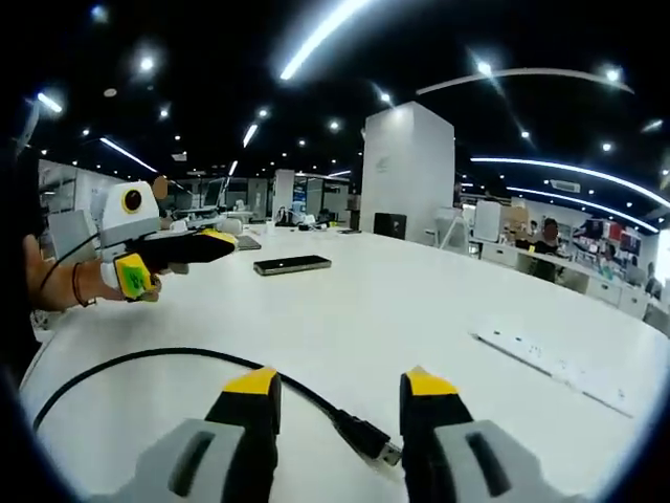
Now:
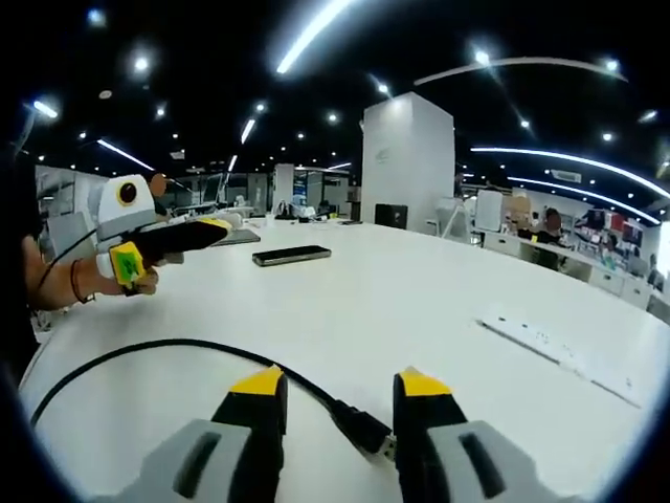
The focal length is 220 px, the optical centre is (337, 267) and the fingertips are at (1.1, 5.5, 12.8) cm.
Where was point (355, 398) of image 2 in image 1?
[356, 409]
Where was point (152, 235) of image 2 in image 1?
[156, 244]
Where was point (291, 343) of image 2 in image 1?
[292, 353]
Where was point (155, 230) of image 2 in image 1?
[159, 239]
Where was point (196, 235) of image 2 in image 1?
[202, 248]
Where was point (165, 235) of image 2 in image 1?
[170, 245]
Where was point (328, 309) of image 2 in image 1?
[328, 320]
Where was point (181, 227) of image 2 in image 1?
[187, 239]
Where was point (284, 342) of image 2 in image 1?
[285, 350]
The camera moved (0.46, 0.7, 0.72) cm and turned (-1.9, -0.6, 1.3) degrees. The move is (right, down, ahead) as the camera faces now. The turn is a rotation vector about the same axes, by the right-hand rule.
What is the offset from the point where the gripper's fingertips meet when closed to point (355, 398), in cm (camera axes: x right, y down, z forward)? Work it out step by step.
Match in image 1: (356, 409)
Lens distortion: too large to triangulate
Estimated depth ≈ 13.4 cm
Right of the camera ≈ 1.2 cm
Down from the camera ≈ 9.1 cm
From the fingertips = (right, down, depth) − fingertips = (1.2, 9.1, 13.4) − (1.1, 5.5, 12.8) = (0.1, 3.6, 0.6) cm
Between the fingers? no
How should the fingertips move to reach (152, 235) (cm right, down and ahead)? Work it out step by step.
Match in image 1: (156, 244)
Lens distortion: too large to triangulate
Estimated depth ≈ 16.4 cm
Right of the camera ≈ -18.9 cm
Down from the camera ≈ -3.3 cm
From the fingertips = (right, down, depth) − fingertips = (-18.9, -3.3, 16.4) − (1.1, 5.5, 12.8) = (-20.0, -8.8, 3.6) cm
Between the fingers? no
